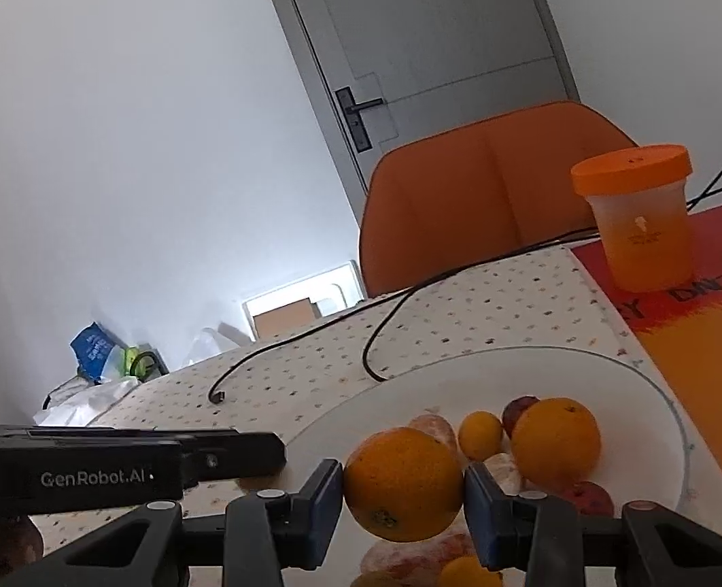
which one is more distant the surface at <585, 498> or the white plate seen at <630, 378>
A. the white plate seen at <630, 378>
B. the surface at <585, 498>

A

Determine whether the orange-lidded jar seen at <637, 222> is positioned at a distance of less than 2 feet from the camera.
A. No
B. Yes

B

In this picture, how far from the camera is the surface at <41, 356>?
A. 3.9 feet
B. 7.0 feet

B

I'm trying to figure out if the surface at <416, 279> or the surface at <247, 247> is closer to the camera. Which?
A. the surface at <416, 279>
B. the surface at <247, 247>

A

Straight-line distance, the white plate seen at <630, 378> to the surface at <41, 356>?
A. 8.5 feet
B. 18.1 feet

A

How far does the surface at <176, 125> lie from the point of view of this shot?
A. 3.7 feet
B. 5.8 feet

B

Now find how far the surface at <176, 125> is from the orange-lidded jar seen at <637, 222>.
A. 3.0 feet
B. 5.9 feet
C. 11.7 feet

B

